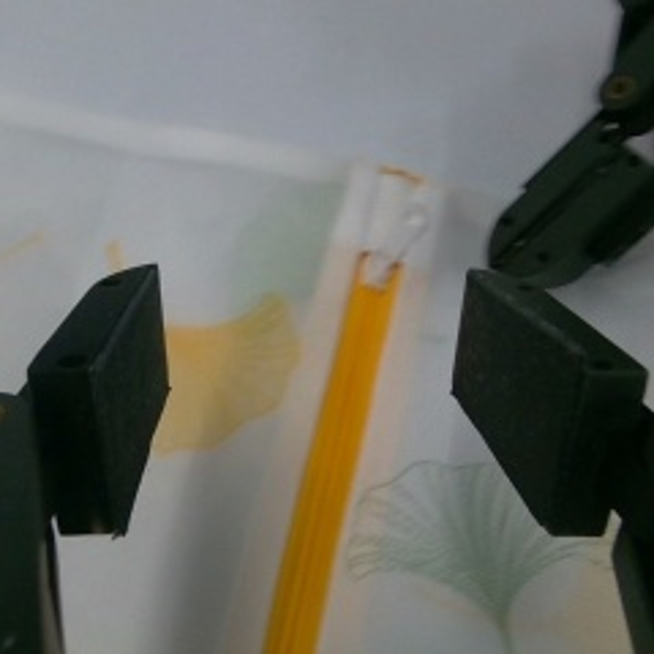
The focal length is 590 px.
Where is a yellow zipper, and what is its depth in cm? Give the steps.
Pixel: (333, 456)
Edges: (312, 452), (354, 462)
Size in pixels = √((354 - 312)² + (462 - 452)²) = 43 px
Real size ≈ 1.0 cm
Depth = focal length × real size / size in pixels = 590 × 1.0 / 43 = 13.7 cm
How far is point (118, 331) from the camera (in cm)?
8.2
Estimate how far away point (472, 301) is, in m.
0.104
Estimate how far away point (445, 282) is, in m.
0.157
